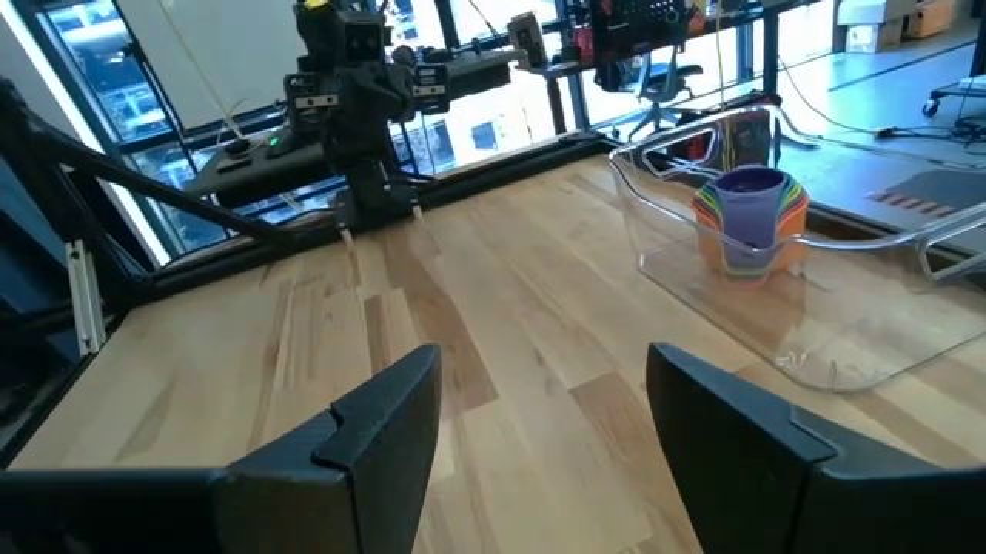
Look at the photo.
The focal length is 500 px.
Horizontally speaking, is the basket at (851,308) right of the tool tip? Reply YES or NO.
YES.
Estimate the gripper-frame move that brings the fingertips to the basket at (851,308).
Right by 24.0 cm, down by 8.9 cm and forward by 23.0 cm.
